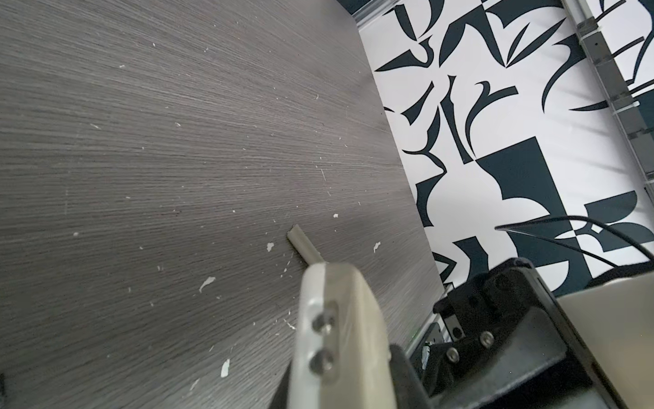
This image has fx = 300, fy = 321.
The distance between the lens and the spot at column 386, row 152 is 68.8 centimeters.
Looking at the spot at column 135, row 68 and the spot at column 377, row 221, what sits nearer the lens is the spot at column 135, row 68.
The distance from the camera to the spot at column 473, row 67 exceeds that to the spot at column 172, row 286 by 48.5 centimeters.
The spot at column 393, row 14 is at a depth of 80.8 centimeters.
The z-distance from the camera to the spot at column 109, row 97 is 22.7 centimeters.
